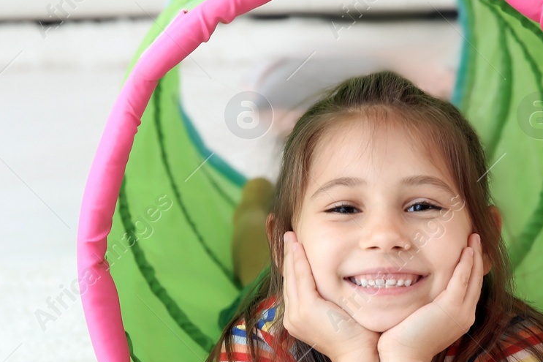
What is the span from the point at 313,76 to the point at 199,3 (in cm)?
164

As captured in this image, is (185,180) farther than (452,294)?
Yes

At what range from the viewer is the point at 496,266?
3.30ft

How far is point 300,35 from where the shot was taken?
343cm

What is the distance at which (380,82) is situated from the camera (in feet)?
3.40

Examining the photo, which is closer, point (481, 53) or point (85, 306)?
point (85, 306)

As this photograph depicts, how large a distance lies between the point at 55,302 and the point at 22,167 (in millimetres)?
781

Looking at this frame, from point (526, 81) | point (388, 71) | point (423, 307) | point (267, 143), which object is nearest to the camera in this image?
point (423, 307)

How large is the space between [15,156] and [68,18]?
1.64 metres

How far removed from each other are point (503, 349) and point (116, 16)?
319cm

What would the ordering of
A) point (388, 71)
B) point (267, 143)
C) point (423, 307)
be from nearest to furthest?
1. point (423, 307)
2. point (388, 71)
3. point (267, 143)

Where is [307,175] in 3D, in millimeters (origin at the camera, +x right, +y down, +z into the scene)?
(35, -6, 1007)

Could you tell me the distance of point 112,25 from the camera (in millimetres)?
3834

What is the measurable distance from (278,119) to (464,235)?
4.51 ft

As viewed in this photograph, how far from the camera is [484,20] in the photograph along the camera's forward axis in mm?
1731

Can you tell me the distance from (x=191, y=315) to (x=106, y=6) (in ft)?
8.83

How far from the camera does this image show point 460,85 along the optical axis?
6.15ft

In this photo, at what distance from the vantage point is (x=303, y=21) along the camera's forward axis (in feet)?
12.3

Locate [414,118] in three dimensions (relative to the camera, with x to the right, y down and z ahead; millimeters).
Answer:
(136, -60, 985)

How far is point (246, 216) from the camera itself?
5.14 ft

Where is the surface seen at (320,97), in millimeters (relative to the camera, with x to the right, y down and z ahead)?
(59, -99, 1251)

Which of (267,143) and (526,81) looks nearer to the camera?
(526,81)

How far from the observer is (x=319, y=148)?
3.31 ft
